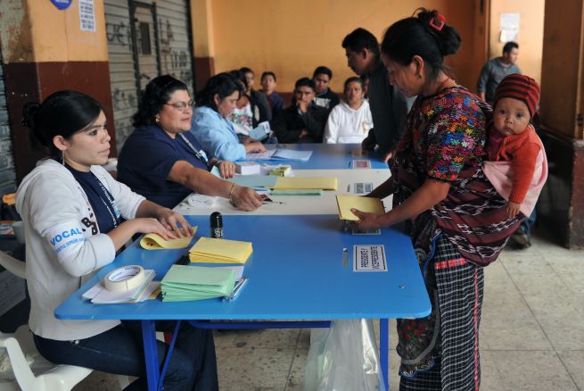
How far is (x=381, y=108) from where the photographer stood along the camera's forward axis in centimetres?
347

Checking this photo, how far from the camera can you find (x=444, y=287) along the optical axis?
1.93 metres

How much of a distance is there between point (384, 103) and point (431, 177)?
175 centimetres

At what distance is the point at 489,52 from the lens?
26.0 ft

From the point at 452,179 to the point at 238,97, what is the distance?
214 cm

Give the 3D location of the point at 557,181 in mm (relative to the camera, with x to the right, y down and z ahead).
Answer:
(2010, -105, 4367)

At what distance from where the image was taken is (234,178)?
306 centimetres

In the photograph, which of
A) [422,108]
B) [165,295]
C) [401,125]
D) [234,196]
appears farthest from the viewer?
[401,125]

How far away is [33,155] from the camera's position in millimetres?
3709

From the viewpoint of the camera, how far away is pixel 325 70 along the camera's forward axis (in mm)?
6258

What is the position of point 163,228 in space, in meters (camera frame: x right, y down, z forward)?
(-0.45, 0.12, 2.02)

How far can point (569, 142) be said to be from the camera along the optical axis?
13.6 feet

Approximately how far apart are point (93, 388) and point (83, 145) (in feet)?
4.22

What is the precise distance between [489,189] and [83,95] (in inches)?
52.8

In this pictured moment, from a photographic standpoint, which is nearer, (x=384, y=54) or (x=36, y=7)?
(x=384, y=54)

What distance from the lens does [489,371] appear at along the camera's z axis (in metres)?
2.67

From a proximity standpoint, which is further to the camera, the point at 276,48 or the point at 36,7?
the point at 276,48

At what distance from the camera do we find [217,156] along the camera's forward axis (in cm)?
358

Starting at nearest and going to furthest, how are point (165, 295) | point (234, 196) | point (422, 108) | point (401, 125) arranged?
1. point (165, 295)
2. point (422, 108)
3. point (234, 196)
4. point (401, 125)

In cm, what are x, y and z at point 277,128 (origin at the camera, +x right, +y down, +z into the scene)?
(-14, -67, 583)

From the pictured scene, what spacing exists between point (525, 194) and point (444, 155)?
28 cm

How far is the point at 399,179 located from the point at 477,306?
525 mm

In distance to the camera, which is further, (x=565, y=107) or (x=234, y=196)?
(x=565, y=107)
